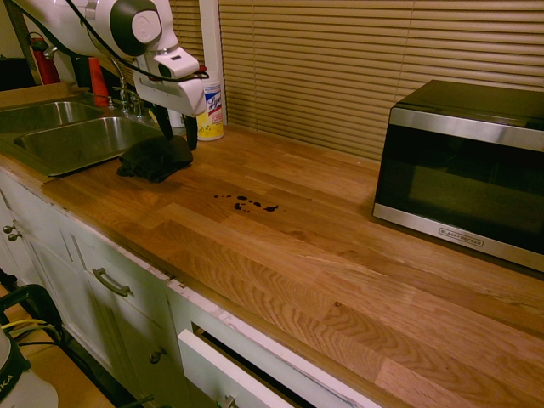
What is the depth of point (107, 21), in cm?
52.2
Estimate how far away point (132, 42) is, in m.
0.55
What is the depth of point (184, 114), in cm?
71.3
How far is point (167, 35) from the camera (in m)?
0.64
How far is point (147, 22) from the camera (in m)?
0.56
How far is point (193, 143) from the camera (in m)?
0.77
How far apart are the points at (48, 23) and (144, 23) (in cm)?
14.8
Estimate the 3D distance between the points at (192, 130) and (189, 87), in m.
0.12
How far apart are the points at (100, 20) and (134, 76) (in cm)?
22.5
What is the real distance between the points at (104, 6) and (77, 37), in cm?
7.4
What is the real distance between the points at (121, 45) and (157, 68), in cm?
10.4
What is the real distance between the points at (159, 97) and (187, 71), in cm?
11.9
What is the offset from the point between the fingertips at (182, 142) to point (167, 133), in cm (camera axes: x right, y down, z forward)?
-3.7, -2.2, 0.8
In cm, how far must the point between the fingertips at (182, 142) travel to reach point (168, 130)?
4.6
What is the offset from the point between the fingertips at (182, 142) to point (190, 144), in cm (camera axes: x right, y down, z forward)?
3.0, 1.1, -4.2
